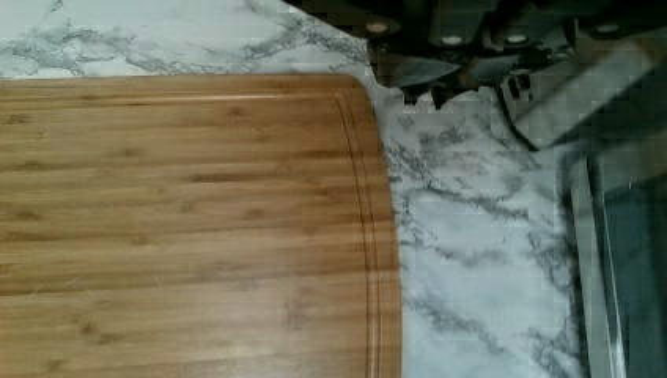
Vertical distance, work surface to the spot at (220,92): 0.019 metres.
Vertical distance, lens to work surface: 0.382 metres.
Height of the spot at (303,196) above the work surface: 0.019 metres.
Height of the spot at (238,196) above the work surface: 0.019 metres.
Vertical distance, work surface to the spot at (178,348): 0.020 metres.
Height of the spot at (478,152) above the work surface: 0.000 metres.
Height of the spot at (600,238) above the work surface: 0.051 metres.
